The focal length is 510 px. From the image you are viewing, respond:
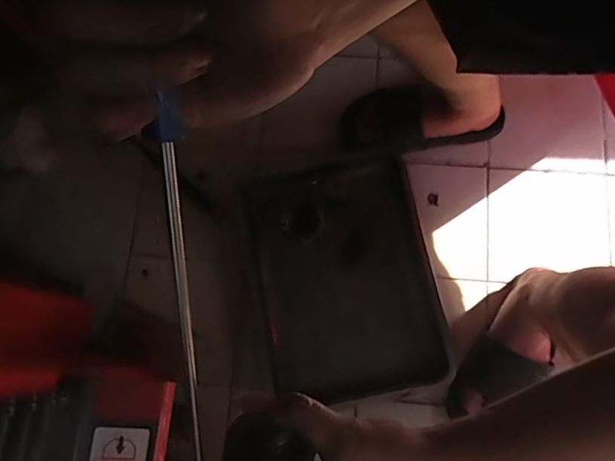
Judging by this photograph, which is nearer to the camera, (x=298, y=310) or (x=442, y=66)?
(x=442, y=66)

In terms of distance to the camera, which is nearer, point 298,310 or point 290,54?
point 290,54

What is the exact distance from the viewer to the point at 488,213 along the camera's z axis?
0.880m

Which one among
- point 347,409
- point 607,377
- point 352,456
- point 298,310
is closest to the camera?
point 352,456

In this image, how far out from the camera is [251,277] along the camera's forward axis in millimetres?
849

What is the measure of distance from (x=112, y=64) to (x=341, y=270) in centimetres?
49.7

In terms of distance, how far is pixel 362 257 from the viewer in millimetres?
869

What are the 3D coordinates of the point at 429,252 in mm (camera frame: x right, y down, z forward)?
(207, 38, 861)

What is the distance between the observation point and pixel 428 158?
0.904 metres

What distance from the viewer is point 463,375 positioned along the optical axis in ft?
2.589

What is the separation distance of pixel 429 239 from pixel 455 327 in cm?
15.1

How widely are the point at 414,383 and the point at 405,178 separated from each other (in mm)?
343

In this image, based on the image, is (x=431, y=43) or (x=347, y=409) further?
(x=347, y=409)

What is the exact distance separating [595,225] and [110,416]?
800 mm

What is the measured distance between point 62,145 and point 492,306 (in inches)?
31.68

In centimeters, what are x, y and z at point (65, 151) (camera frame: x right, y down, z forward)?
(-44.2, -14.4, 93.3)

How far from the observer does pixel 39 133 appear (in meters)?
0.885

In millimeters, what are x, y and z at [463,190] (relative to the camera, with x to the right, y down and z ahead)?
(272, -70, 890)

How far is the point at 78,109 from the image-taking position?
805 mm

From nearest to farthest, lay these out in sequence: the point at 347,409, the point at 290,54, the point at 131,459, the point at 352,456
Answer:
the point at 290,54 < the point at 352,456 < the point at 131,459 < the point at 347,409

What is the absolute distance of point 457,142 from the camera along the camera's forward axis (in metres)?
0.890

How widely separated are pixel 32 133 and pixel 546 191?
2.932 feet

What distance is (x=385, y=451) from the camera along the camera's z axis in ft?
0.871
